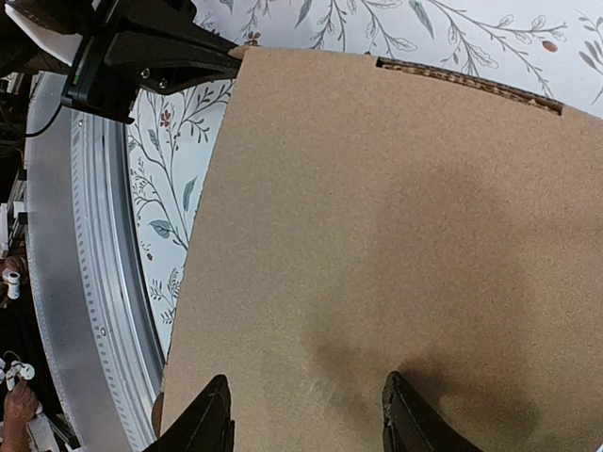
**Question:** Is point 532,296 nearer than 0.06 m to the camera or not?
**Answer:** Nope.

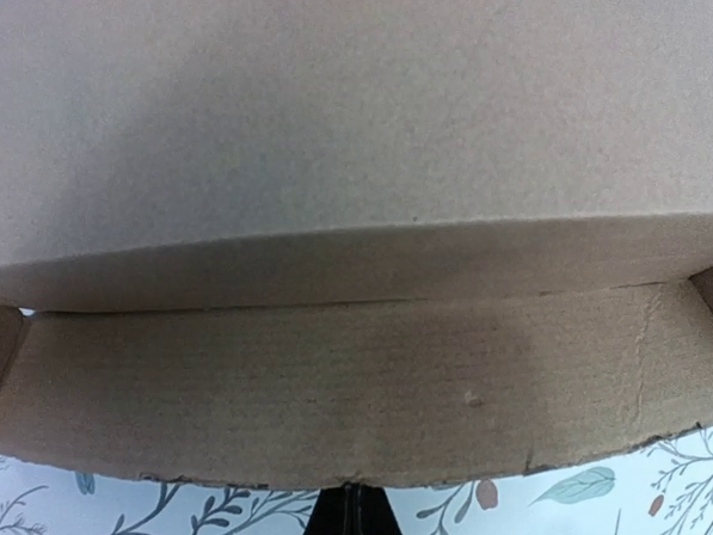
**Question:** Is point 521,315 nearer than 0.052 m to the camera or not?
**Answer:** Nope.

